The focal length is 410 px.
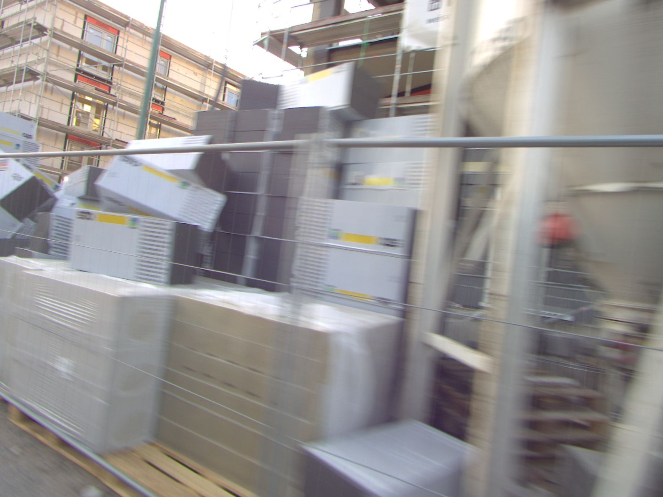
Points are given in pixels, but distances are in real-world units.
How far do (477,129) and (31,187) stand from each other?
548 cm

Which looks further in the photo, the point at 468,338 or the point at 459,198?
the point at 468,338

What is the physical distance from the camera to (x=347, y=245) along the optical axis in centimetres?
352

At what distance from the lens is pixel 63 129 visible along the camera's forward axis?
18762mm

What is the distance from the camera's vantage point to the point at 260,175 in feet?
13.2

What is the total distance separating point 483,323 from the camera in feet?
24.2

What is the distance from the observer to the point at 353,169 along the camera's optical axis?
13.1 feet

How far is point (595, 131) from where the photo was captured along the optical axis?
1145 millimetres

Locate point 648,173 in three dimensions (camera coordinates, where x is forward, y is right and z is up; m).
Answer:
(2.28, 1.71, 0.39)

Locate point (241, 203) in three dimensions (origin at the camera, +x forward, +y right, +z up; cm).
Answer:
(410, -91, 43)

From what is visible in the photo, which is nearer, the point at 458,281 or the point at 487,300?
the point at 458,281

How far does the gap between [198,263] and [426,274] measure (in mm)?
1923

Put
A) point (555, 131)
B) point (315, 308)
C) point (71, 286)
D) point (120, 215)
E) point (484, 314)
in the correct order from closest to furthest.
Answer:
point (555, 131) → point (71, 286) → point (315, 308) → point (120, 215) → point (484, 314)

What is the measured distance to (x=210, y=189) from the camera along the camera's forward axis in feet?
12.3

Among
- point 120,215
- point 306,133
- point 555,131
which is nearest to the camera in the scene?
point 555,131

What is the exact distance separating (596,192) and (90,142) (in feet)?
75.8

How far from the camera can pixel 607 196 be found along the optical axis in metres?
2.45

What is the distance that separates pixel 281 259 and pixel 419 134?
266 cm

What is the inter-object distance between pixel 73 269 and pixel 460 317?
6.24 metres

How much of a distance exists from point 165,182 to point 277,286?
4.50ft

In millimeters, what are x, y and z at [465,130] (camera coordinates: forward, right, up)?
(1233, 397, 335)

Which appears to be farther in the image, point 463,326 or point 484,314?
point 463,326

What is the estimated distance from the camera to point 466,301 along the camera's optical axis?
841cm
